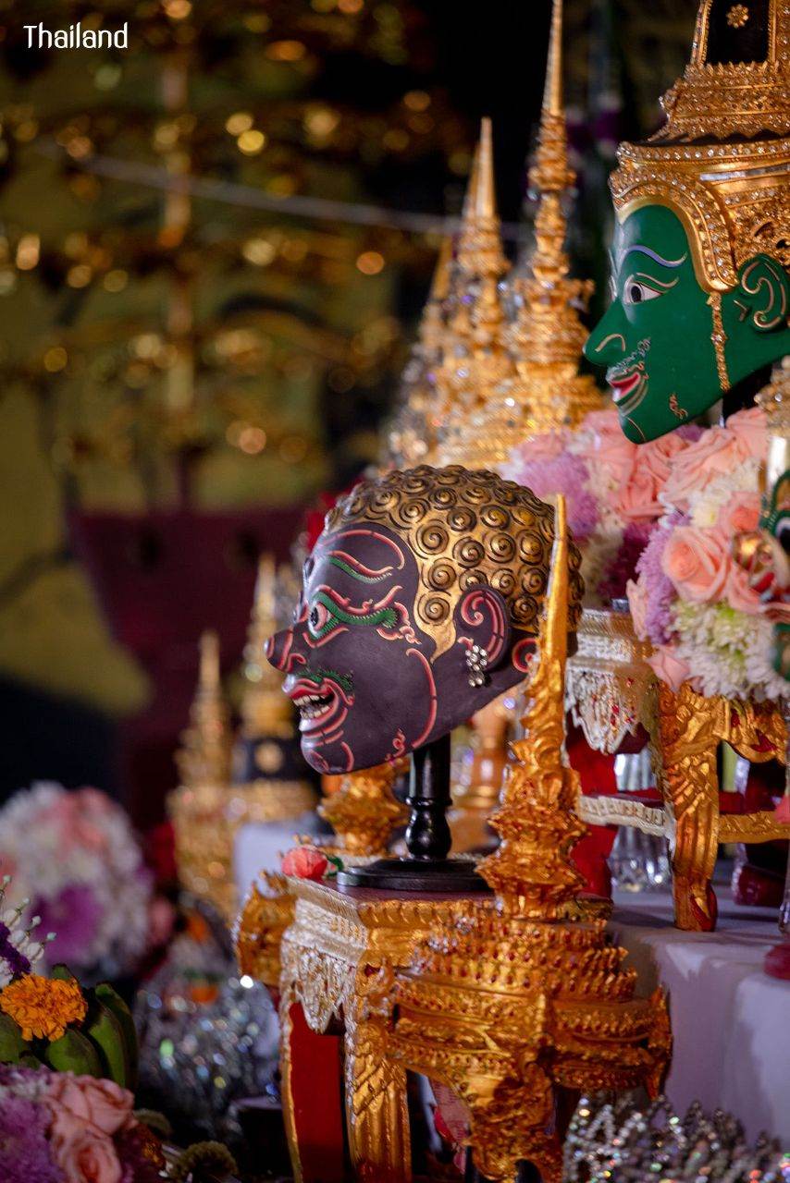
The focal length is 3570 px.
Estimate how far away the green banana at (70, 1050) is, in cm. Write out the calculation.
Edges: (45, 1055), (100, 1055)
Physical size ≈ 7.0 cm
Apparent size = 100 - 45 = 55 px
Depth = focal length × physical size / apparent size = 3570 × 7.0 / 55 = 454.4 cm
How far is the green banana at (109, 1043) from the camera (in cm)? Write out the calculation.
Edges: (107, 986), (110, 1079)
Physical size ≈ 12.3 cm
Apparent size = √((110 - 107)² + (1079 - 986)²) = 93 px
Depth = focal length × physical size / apparent size = 3570 × 12.3 / 93 = 472.2 cm
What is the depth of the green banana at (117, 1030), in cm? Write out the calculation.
Edges: (101, 984), (128, 1088)
Physical size ≈ 14.5 cm
Apparent size = √((128 - 101)² + (1088 - 984)²) = 107 px
Depth = focal length × physical size / apparent size = 3570 × 14.5 / 107 = 483.8 cm
